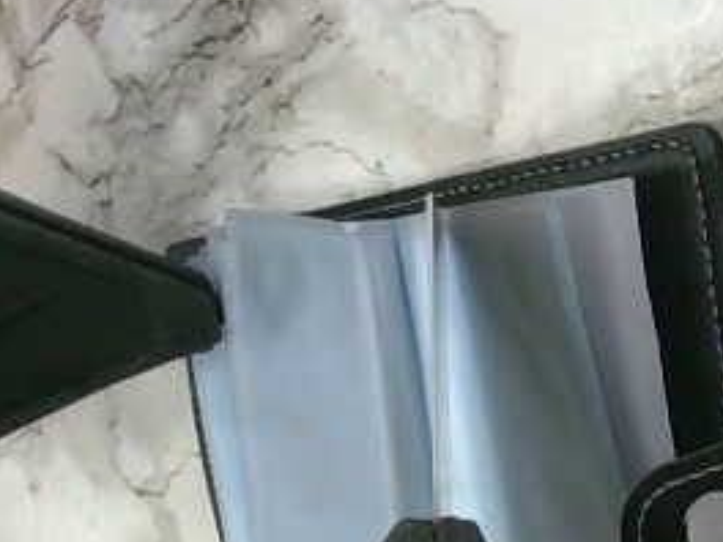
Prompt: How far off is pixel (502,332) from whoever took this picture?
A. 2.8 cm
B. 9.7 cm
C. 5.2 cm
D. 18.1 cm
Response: D. 18.1 cm

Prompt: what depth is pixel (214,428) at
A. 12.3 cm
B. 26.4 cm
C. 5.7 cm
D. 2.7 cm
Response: B. 26.4 cm

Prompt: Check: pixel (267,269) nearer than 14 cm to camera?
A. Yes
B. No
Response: B. No

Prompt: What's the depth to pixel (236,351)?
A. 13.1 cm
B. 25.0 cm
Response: B. 25.0 cm

